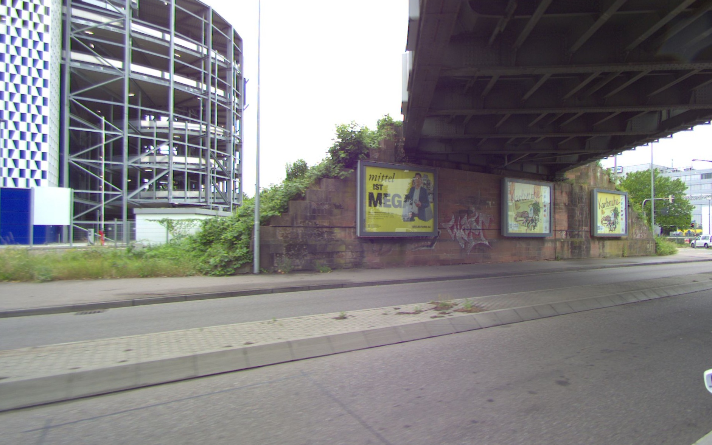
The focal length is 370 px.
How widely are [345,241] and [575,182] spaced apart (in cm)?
1613

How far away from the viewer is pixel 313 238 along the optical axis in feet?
44.4

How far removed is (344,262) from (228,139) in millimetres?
41757

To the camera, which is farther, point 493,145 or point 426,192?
point 493,145

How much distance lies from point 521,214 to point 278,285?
1427 cm

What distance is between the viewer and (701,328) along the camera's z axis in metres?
5.80

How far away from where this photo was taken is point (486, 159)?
64.5ft

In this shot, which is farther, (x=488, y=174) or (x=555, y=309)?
(x=488, y=174)

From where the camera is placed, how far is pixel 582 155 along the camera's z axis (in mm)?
18773

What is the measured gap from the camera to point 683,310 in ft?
23.2

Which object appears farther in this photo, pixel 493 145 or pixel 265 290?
pixel 493 145

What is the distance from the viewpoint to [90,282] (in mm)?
10302

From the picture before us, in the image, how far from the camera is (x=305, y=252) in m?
13.2

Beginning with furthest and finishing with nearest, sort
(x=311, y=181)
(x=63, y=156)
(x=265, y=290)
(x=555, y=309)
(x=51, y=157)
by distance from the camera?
(x=63, y=156) > (x=51, y=157) > (x=311, y=181) > (x=265, y=290) > (x=555, y=309)

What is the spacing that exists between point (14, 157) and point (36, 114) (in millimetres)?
3943

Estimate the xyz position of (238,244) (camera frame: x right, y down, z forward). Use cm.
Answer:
(-405, 72, 1287)

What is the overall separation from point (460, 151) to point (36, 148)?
35680 millimetres

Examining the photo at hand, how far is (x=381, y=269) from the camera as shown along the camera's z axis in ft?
45.3

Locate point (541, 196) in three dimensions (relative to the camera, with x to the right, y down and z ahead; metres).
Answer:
(10.03, -1.35, 19.96)

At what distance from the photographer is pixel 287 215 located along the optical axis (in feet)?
42.7

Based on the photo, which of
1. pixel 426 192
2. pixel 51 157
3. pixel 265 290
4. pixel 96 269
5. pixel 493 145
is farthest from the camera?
pixel 51 157

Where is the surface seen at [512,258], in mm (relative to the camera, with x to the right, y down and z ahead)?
(7974, 1766, 18917)

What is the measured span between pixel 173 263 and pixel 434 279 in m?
8.33
